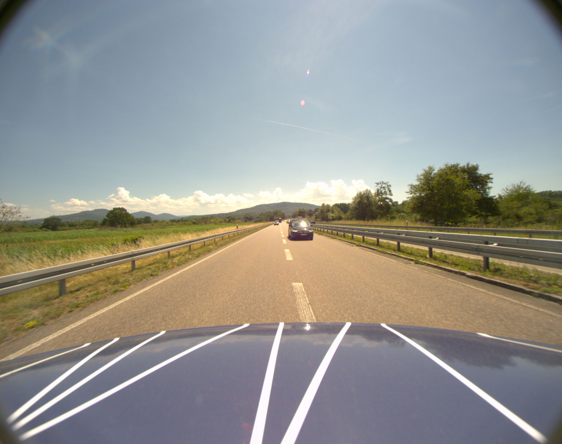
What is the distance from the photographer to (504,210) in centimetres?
3718

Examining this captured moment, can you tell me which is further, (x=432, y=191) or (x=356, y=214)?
(x=356, y=214)

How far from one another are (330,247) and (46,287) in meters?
11.0

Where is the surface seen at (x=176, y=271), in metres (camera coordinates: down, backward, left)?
(1.66, -6.96, 3.73)

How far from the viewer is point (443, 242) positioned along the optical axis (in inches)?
286

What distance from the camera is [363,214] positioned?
60.7 metres

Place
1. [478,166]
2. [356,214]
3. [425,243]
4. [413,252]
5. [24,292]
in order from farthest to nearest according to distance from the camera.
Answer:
[356,214] → [478,166] → [413,252] → [425,243] → [24,292]

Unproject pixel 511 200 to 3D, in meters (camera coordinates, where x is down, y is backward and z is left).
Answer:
(-5.53, -46.45, -53.93)

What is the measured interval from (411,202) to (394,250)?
101ft

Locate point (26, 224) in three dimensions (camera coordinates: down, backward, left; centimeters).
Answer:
(2, -1404, 1815)

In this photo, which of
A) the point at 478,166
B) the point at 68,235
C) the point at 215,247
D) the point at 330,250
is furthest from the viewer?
the point at 68,235

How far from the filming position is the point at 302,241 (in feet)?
51.7

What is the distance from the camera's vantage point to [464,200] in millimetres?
28276

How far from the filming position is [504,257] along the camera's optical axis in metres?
4.71

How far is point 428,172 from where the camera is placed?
103 ft

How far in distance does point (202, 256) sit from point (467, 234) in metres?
22.5

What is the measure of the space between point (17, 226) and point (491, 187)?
67623 mm

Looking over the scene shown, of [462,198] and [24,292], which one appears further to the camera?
[462,198]

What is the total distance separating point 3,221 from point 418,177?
154 feet

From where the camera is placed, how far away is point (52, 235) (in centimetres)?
4488

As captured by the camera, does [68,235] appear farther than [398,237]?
Yes

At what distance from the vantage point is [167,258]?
956 centimetres

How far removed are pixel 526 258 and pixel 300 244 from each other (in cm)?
1023
